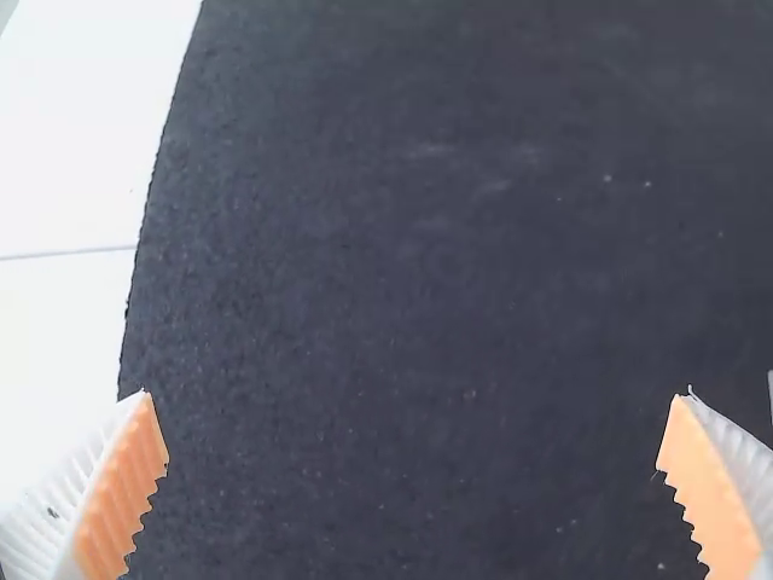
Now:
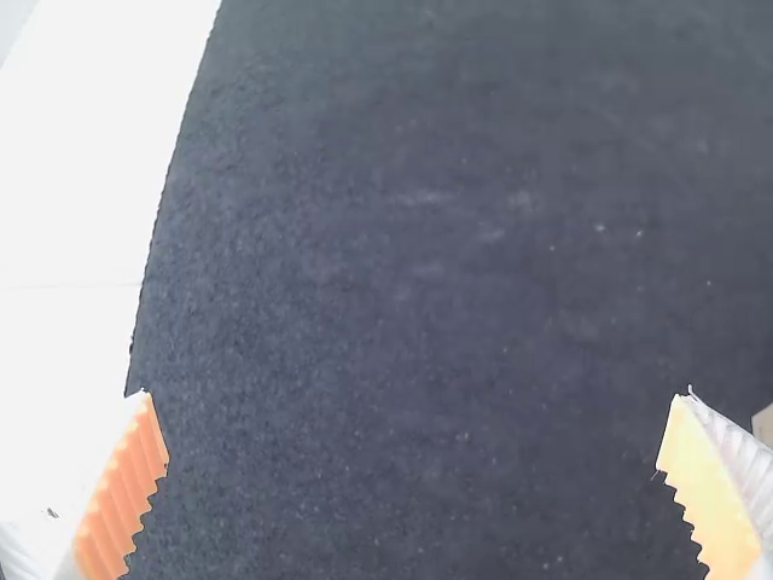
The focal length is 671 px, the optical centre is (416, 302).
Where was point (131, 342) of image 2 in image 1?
[126, 307]
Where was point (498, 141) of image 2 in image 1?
[499, 94]
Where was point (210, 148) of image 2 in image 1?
[205, 108]
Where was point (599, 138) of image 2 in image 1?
[603, 91]
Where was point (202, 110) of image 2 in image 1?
[196, 71]
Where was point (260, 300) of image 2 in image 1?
[258, 259]
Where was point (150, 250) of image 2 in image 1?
[145, 212]
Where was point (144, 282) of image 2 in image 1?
[139, 244]
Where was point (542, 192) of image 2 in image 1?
[546, 145]
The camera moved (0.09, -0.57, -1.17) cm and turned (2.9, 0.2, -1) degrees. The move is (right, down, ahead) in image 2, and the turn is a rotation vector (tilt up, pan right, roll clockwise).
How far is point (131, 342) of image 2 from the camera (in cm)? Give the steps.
Same point in image 1: (126, 307)
Lens distortion: too large to triangulate
Depth ≈ 37.9 cm
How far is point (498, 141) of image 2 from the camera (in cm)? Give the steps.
Same point in image 1: (499, 94)
Lens distortion: too large to triangulate
Depth ≈ 43.6 cm
